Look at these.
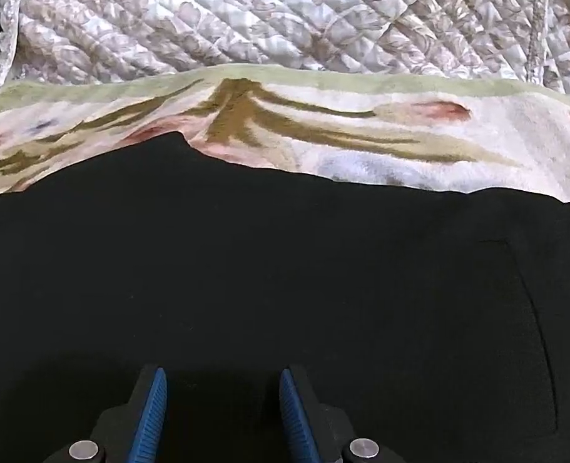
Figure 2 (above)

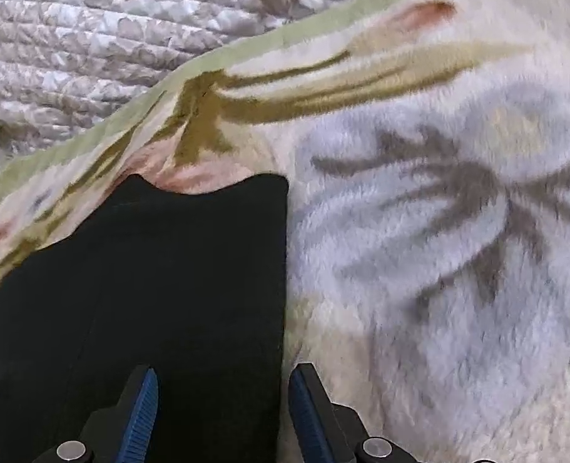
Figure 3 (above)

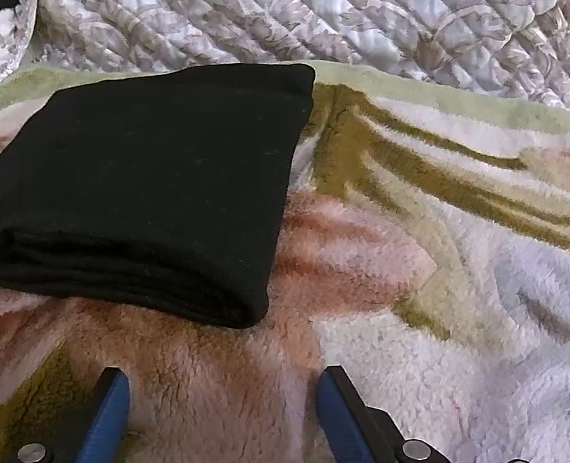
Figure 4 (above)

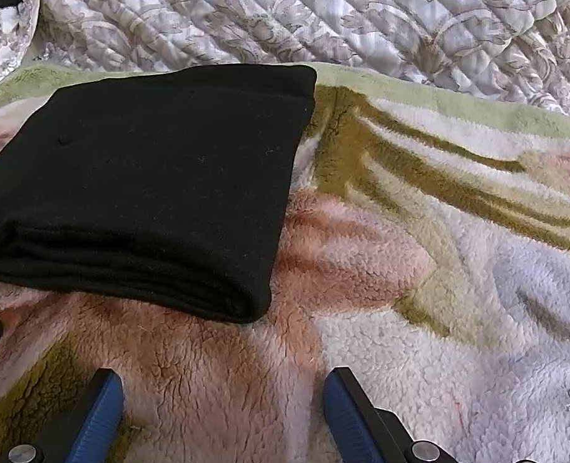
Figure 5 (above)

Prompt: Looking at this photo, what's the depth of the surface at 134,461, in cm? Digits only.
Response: 9.0

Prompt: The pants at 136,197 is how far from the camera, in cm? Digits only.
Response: 13.8

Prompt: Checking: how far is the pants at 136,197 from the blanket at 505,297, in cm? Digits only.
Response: 15.3

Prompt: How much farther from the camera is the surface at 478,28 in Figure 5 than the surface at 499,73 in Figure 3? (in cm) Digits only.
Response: 12.6

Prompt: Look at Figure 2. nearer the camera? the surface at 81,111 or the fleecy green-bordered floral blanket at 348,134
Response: fleecy green-bordered floral blanket at 348,134

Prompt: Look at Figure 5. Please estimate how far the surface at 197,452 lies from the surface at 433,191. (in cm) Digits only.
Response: 16.8

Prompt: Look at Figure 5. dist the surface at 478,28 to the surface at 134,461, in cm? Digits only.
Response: 41.1

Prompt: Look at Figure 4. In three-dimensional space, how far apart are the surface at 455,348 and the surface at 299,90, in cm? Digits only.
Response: 16.7

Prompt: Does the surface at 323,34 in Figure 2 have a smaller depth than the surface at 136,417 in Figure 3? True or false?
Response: false

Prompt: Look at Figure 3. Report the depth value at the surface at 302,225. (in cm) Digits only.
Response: 16.6

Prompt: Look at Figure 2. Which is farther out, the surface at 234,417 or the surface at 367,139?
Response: surface at 367,139

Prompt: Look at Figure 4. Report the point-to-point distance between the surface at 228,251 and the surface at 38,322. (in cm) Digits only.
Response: 9.1

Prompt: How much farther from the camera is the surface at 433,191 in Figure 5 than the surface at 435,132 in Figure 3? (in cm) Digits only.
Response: 2.7

